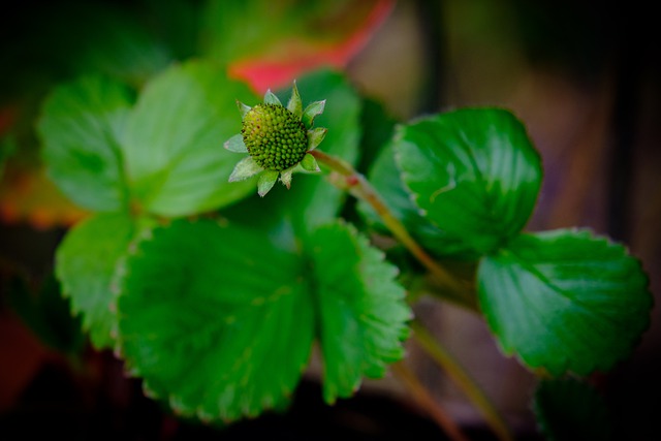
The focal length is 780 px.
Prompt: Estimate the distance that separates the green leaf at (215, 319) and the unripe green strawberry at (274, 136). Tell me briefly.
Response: approx 5.1 cm

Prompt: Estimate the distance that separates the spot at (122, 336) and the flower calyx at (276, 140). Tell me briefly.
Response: approx 5.6 cm

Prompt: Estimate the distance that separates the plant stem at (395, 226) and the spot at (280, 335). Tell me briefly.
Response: approx 3.3 cm

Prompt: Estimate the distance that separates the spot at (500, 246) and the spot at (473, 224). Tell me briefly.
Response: approx 0.8 cm

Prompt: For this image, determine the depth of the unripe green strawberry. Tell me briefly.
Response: It's about 12.1 cm away.

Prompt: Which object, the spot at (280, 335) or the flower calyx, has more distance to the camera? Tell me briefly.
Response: The spot at (280, 335).

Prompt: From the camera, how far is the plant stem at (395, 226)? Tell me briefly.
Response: It's roughly 14.8 cm from the lens.

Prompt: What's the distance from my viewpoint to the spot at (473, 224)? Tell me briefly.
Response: Roughly 14.6 cm from the viewpoint.

